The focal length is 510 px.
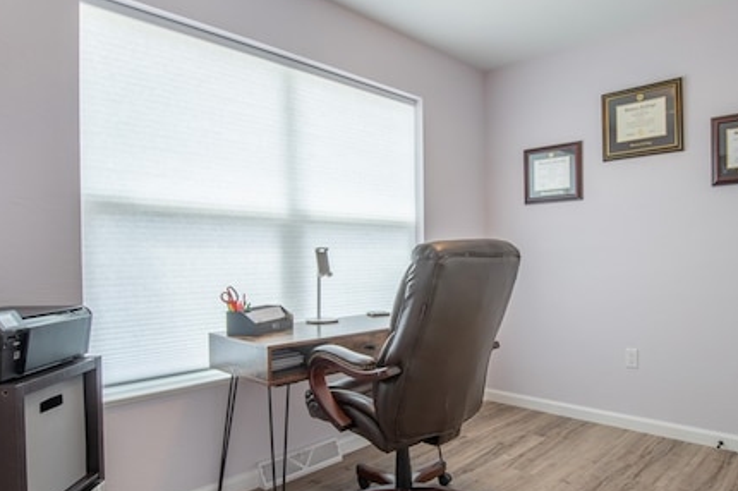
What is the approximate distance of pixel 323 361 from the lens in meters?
1.82

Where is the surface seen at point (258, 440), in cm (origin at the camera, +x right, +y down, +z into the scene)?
(-51, 93, 244)

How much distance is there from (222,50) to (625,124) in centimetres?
232

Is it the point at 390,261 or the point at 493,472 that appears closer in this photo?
the point at 493,472

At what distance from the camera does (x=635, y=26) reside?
9.64ft

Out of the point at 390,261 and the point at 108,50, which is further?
the point at 390,261

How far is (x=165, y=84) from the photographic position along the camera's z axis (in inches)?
90.9

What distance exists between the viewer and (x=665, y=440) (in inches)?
108

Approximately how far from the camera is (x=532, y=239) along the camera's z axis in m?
3.47

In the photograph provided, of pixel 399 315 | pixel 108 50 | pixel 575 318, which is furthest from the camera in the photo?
pixel 575 318

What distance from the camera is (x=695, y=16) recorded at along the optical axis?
273 cm

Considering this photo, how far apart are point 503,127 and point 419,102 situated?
2.47ft

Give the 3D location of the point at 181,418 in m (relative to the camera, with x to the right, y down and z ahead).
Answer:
(-0.78, 0.73, 2.21)

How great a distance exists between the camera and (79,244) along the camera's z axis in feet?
6.53

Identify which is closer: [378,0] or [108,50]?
[108,50]

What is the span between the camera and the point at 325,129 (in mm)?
2866

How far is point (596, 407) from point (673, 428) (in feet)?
1.52

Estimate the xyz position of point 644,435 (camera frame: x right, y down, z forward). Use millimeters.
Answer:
(1643, 1131, 2824)

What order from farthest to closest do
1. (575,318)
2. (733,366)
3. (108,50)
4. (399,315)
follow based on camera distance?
1. (575,318)
2. (733,366)
3. (108,50)
4. (399,315)

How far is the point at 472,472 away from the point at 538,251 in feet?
5.33

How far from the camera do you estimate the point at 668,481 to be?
2.22 meters

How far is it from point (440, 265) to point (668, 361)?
204cm

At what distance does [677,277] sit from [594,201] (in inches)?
26.9
